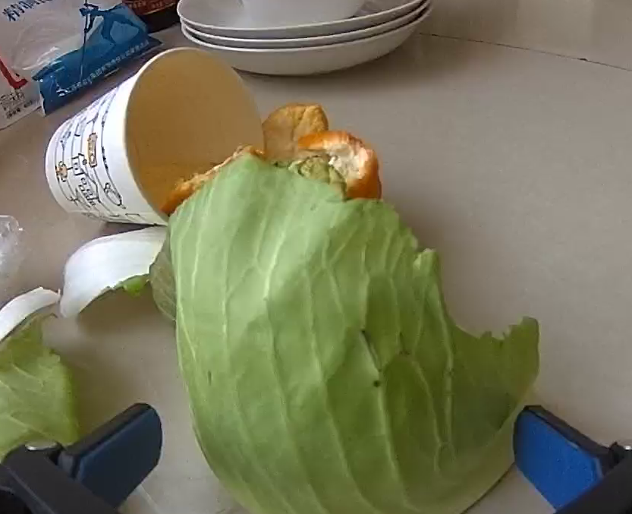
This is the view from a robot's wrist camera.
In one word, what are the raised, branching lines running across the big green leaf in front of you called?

Veins

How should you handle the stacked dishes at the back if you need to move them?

Hold the stack level and steady, and set it down gently so nothing slides off or chips.

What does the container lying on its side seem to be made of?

Paper or cardboard

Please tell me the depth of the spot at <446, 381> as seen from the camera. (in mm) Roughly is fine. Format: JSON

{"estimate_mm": 121}

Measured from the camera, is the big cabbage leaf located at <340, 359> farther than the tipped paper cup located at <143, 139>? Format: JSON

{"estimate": false}

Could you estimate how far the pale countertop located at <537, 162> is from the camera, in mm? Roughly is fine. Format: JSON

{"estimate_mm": 273}

